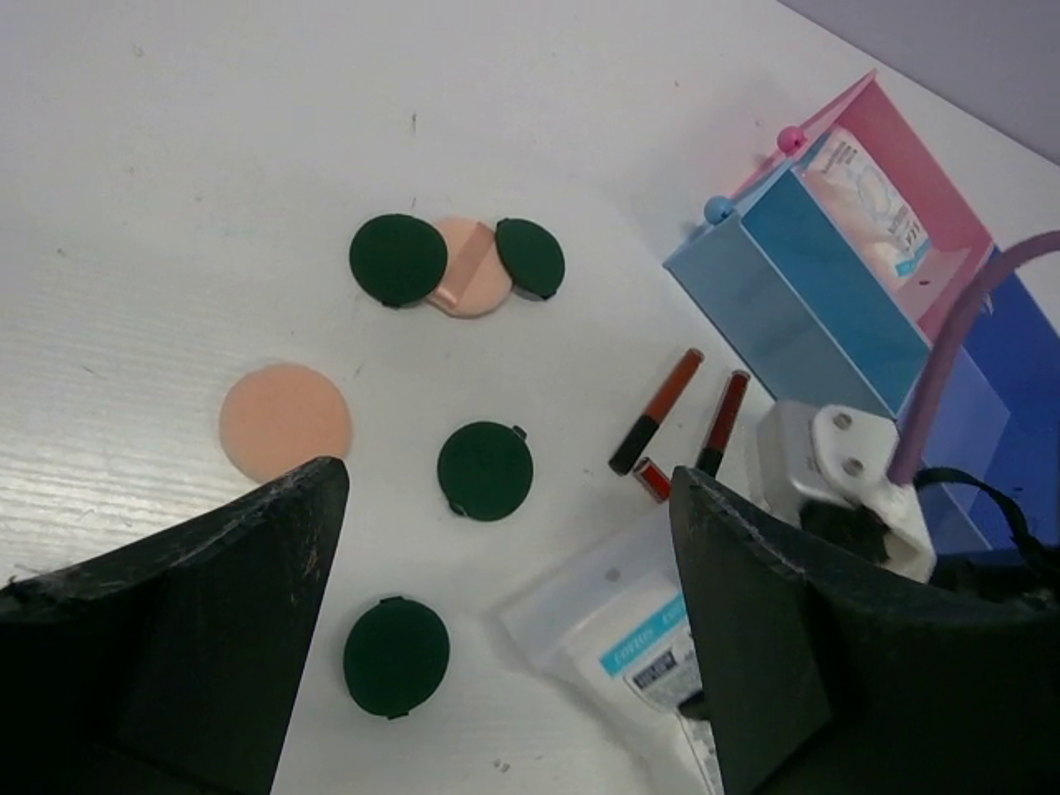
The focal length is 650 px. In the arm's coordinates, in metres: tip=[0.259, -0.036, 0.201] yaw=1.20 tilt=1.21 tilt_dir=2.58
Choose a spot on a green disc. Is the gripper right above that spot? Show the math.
Green disc: at (395, 658)
Where the gripper would land: (342, 537)
Error right in the picture ≈ 0.028 m
Error up in the picture ≈ -0.056 m
Picture right, in the arm's axes = (cos(yaw), sin(yaw)) = (cos(1.20), sin(1.20)) = (0.362, 0.932)
Picture up, in the arm's axes = (-sin(yaw), cos(yaw)) = (-0.932, 0.362)
Move = error right · picture right + error up · picture up = 0.028 · (0.362, 0.932) + (-0.056) · (-0.932, 0.362) = (0.062, 0.006) m
Goal = tip + move = (0.259, -0.036) + (0.062, 0.006) = (0.321, -0.030) m
Length of the move = √(0.062² + 0.006²) = 0.062 m
Lined up (within 0.02 m)? 0.062 ≥ 0.02, so no
